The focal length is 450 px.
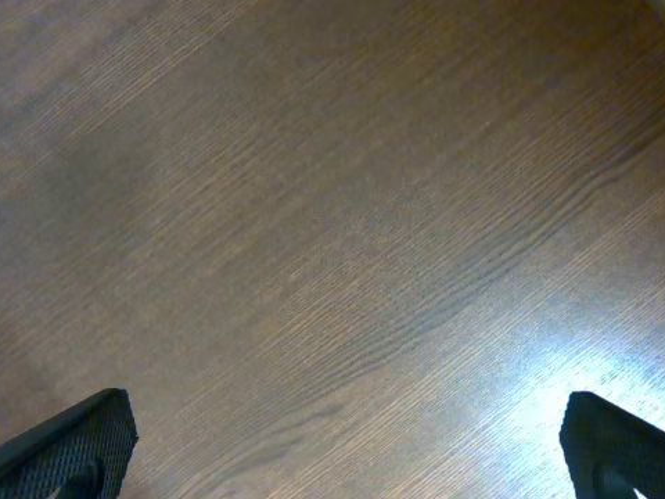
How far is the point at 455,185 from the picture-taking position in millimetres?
329

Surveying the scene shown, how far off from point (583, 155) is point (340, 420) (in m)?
0.26

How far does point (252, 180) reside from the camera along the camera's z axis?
13.05 inches

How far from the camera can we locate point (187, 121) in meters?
0.34

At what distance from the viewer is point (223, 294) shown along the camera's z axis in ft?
1.07

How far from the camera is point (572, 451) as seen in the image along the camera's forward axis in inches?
3.55

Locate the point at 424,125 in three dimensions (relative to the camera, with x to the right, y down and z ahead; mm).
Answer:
(69, -92, 332)

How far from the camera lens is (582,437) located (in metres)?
0.09

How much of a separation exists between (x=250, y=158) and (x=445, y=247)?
0.516 ft

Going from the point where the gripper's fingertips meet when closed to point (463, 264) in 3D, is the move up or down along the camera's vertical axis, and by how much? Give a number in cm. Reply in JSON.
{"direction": "up", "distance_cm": 2.4}

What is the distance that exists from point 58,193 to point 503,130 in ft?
1.09

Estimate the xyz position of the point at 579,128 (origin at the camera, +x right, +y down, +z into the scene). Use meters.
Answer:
(0.185, -0.091, 0.330)

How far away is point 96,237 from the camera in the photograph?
331 mm

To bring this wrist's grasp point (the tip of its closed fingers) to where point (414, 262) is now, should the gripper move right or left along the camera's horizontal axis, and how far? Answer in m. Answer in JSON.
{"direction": "right", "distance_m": 0.058}

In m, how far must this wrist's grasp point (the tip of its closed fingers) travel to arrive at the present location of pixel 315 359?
0.23

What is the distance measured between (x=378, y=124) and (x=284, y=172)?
0.258 feet

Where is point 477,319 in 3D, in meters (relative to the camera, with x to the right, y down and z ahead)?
(0.105, 0.051, 0.323)

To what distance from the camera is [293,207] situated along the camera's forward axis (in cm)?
33.0

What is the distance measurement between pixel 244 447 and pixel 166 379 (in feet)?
0.24

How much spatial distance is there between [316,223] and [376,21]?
161 mm

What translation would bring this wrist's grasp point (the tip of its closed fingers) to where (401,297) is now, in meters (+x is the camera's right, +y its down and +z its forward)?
(0.048, 0.000, 0.230)

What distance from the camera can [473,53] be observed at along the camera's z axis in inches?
13.19
